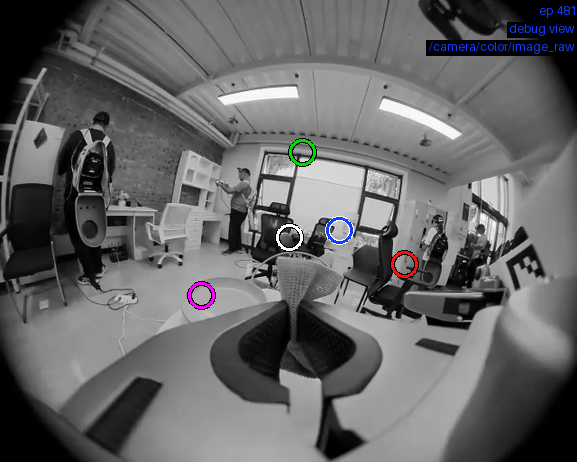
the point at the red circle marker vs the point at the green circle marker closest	point at the red circle marker
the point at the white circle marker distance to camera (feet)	5.1
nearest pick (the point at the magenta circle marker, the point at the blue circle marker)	point at the magenta circle marker
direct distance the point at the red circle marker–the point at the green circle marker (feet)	10.7
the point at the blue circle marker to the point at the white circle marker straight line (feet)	6.0
